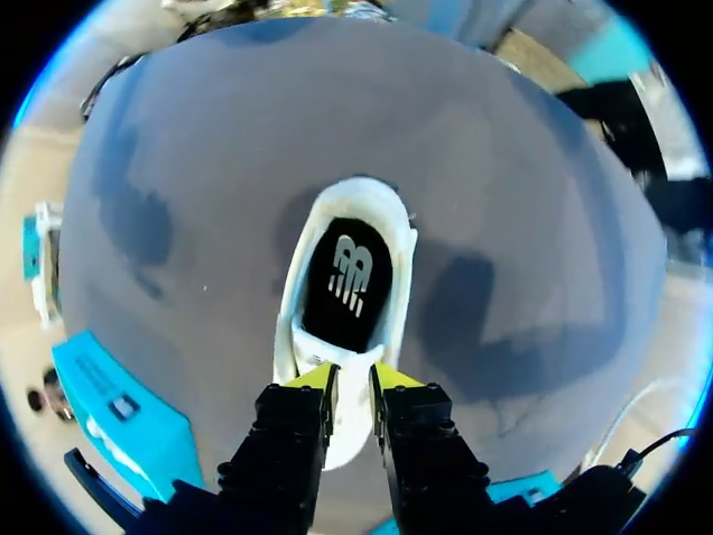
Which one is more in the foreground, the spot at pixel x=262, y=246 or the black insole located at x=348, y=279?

The black insole located at x=348, y=279.

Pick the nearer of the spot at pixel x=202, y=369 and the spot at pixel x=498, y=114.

The spot at pixel x=498, y=114.

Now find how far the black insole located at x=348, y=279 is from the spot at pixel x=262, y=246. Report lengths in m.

0.101 m.

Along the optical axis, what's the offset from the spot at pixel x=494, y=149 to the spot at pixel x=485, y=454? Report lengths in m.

0.038 m.

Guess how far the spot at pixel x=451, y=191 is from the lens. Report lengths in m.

0.209 m.

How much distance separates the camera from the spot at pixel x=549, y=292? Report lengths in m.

0.214 m.

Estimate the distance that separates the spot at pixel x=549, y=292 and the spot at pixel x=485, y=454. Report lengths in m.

0.264 m.

